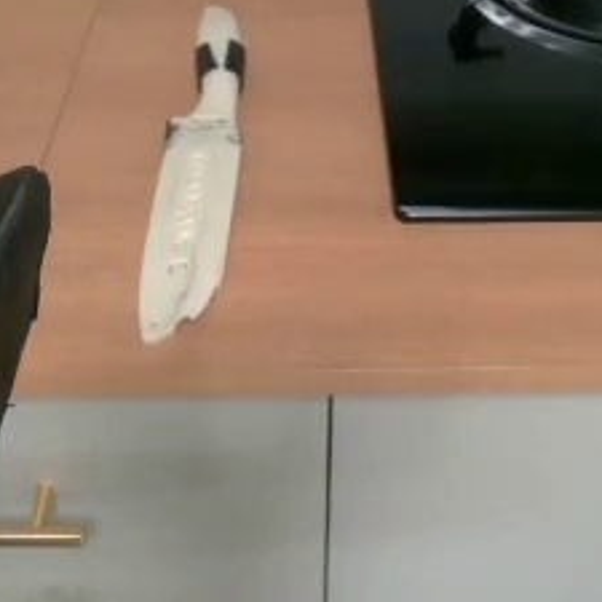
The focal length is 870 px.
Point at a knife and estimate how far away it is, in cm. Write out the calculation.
Position in the image: (191, 212)
Edges: (161, 171), (235, 183)
Apparent span = sqrt((235 - 161)**2 + (183 - 171)**2) = 75 px
True span ~ 3.7 cm
Distance from the camera = focal length * true span / apparent span = 870 * 3.7 / 75 = 42.9 cm
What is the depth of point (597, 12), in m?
0.54
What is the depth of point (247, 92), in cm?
49.5
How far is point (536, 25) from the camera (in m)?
0.54
